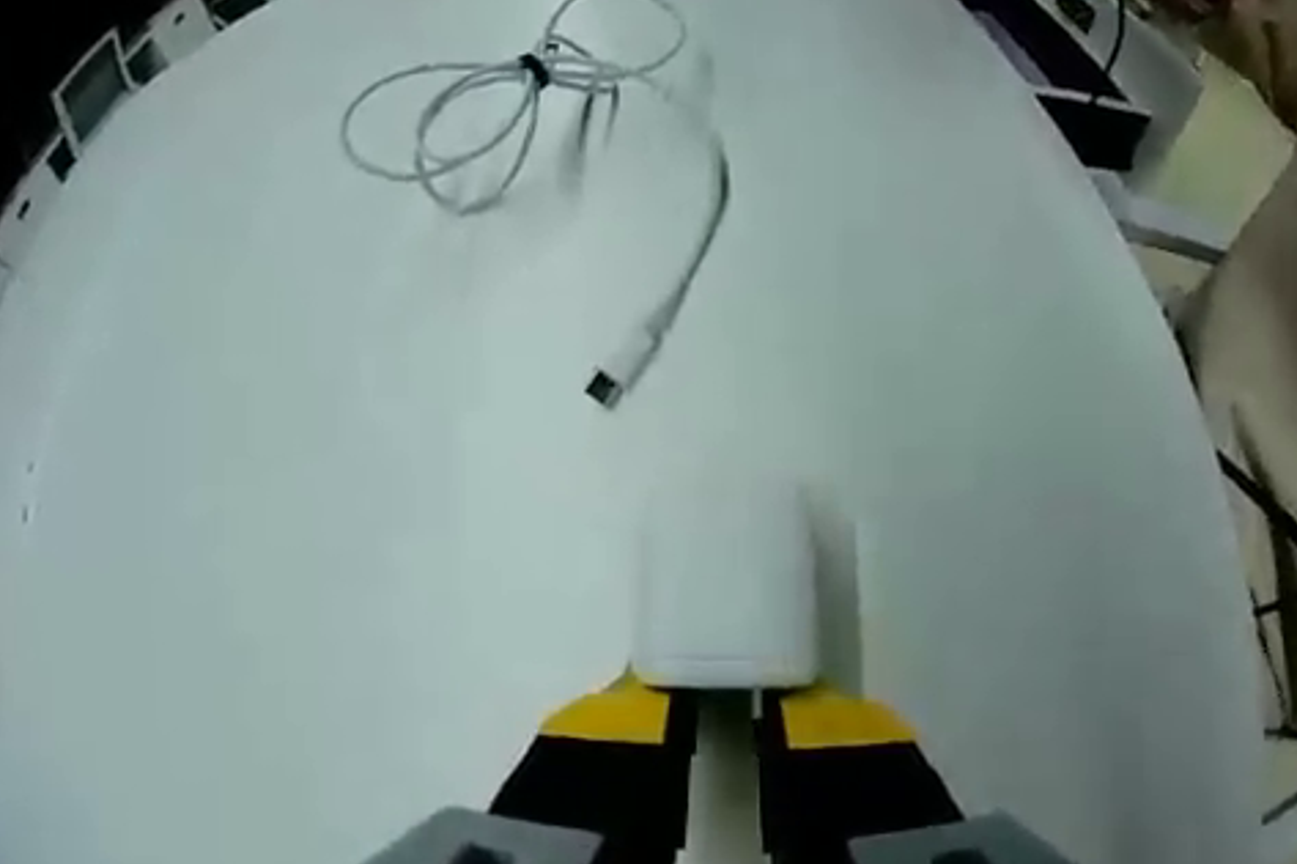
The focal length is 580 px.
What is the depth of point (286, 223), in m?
0.218
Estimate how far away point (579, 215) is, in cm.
19.7
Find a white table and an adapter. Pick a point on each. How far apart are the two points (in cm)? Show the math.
White table: pixel (286, 634), depth ≈ 13.4 cm
Adapter: pixel (730, 593), depth ≈ 9.9 cm
Gap in the image plane ≈ 14.2 cm
Depth gap = 13.4 - 9.9 = 3.5 cm
Distance = sqrt(gap in the image plane^2 + depth gap^2) = sqrt(14.2^2 + 3.5^2) = 14.6 cm
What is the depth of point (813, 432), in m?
0.155
